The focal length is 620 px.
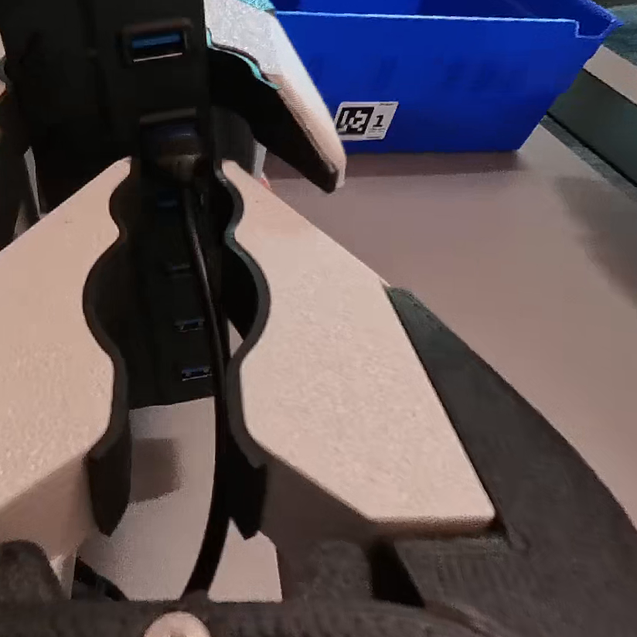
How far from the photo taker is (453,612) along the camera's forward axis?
2.56 inches

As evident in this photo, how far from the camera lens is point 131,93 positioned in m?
0.132

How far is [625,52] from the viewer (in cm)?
271.6

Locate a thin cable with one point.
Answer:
(221, 390)

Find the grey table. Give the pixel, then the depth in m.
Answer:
(560, 320), 0.368 m

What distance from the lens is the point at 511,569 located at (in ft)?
0.228

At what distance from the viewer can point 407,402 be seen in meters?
0.082
